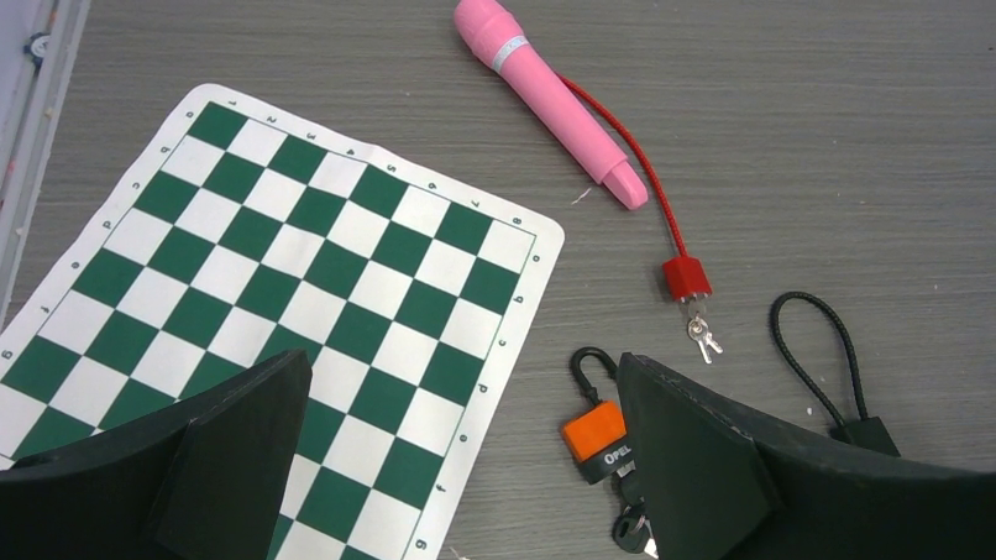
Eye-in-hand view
the key near (700, 333) along-axis offset from fingertips	6 in.
the key near (700, 333) lateral side relative to the gripper	Right.
